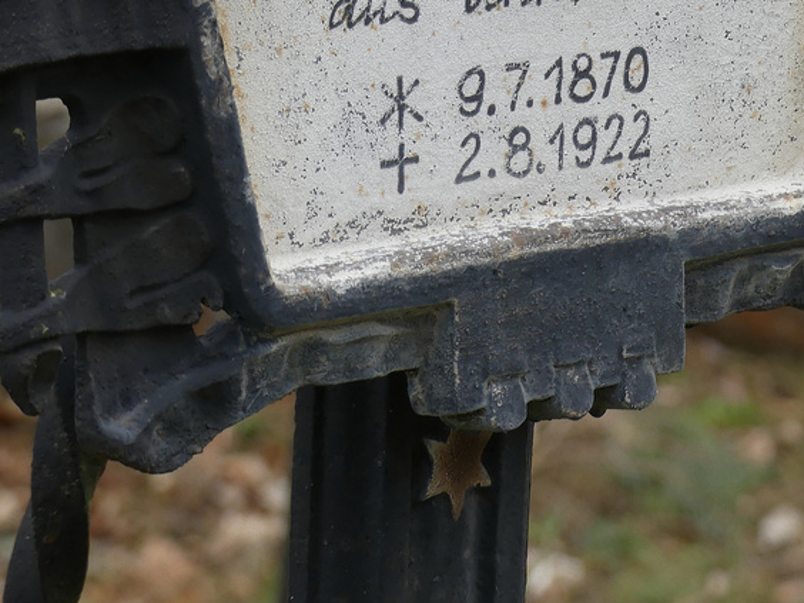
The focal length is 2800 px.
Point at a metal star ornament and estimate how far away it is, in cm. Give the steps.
Pixel: (458, 466)
Endpoints: (454, 516), (468, 429)
Span in the image = √((468 - 454)² + (516 - 429)²) = 88 px
True span ≈ 3.6 cm
Depth = focal length · true span / span in the image = 2800 · 3.6 / 88 = 114.5 cm
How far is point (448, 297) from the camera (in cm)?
103.9
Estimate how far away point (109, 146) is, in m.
0.98
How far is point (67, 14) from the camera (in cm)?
95.9
